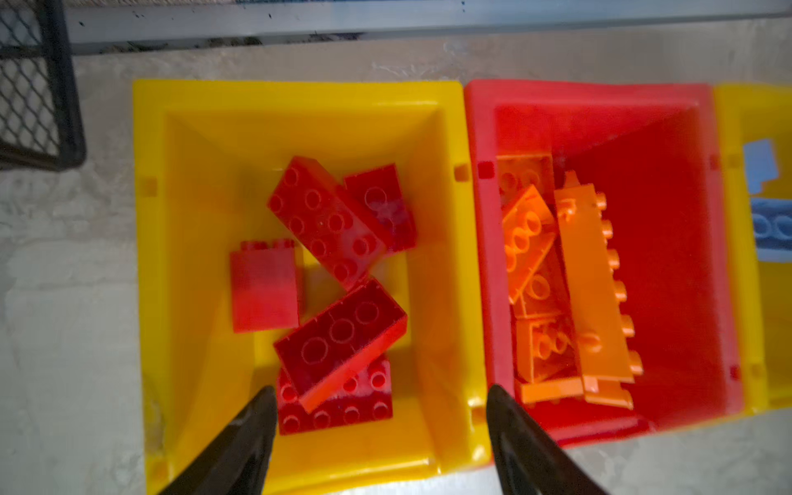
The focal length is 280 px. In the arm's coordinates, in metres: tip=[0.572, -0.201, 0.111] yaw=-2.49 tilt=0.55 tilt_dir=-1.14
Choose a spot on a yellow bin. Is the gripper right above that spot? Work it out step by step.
Yellow bin: pixel (300, 98)
Going straight down, the gripper lands at: (366, 356)
Offset right in the image: about -0.028 m
Offset up in the image: about 0.099 m
Image right, in the arm's axes = (cos(yaw), sin(yaw)) = (cos(-2.49), sin(-2.49)) = (-0.795, -0.606)
Image up, in the arm's axes = (-sin(yaw), cos(yaw)) = (0.606, -0.795)
Move = offset right * image right + offset up * image up = -0.028 * (-0.795, -0.606) + 0.099 * (0.606, -0.795) = (0.082, -0.062) m
New position = tip + move = (0.572, -0.201) + (0.082, -0.062) = (0.654, -0.263) m
Length of the move = sqrt(0.082^2 + (-0.062)^2) = 0.103 m
Lined up (within 0.02 m)? 0.103 >= 0.02, so no
